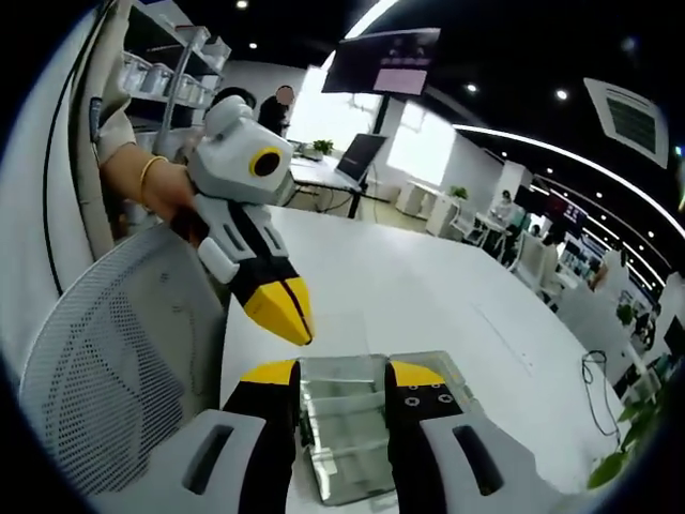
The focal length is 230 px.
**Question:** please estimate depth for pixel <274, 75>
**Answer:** The depth is 326.2cm.

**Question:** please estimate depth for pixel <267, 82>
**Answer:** The depth is 331.3cm.

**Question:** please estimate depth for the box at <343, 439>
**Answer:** The depth is 18.4cm.

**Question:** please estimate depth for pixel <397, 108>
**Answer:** The depth is 410.6cm.

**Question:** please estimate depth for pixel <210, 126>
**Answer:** The depth is 12.4cm.

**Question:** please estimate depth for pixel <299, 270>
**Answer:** The depth is 44.5cm.

